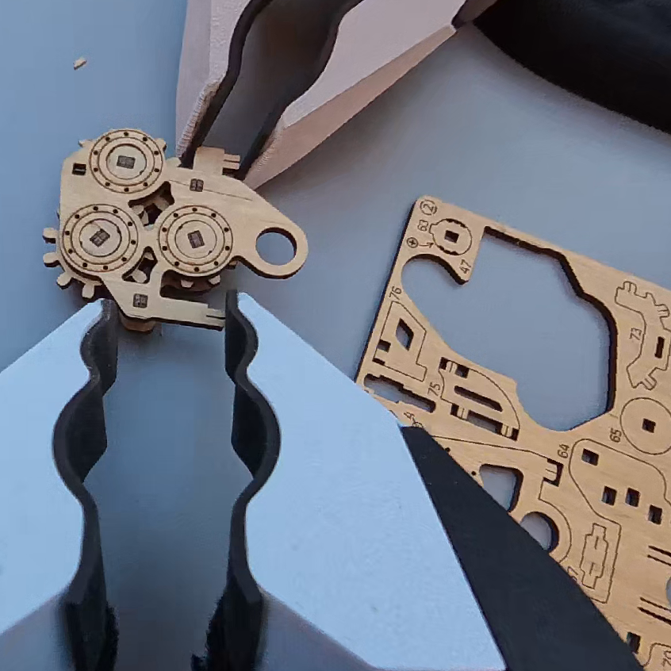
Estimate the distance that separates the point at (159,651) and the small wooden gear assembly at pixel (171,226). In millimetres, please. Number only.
100
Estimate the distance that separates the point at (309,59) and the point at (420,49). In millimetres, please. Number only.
53
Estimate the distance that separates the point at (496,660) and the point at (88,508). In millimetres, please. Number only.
48
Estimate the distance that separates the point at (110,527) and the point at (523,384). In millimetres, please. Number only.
116
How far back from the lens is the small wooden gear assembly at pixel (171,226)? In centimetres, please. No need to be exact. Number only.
15
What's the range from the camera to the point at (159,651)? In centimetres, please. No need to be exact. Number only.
14
